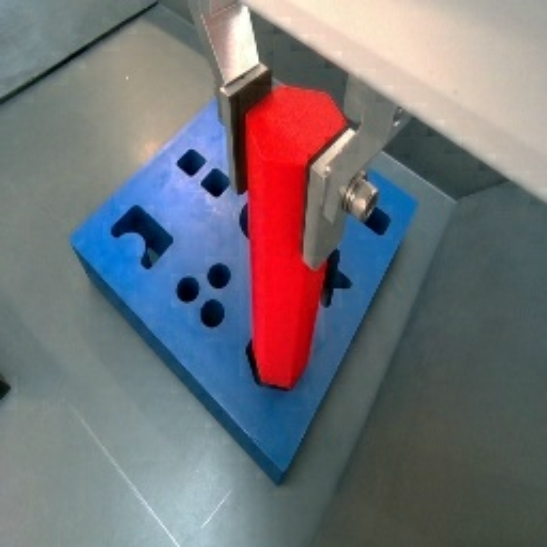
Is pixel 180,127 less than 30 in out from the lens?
Yep
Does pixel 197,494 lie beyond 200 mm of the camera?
Yep
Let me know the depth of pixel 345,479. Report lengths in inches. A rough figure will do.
Around 10 in
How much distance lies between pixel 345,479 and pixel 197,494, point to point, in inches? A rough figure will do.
Around 4 in
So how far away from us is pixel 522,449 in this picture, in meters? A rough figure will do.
Around 0.19 m
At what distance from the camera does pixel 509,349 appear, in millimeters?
Around 232 mm
